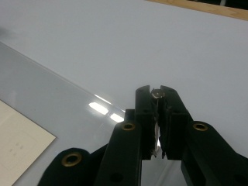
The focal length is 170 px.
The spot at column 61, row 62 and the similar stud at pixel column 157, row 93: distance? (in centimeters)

16.3

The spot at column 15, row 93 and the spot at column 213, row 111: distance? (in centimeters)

20.6

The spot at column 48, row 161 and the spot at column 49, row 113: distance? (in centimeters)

4.8

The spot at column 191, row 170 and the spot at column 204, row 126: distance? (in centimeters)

1.8

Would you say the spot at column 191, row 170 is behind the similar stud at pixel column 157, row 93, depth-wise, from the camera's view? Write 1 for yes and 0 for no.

0

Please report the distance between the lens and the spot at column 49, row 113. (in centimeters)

17.0

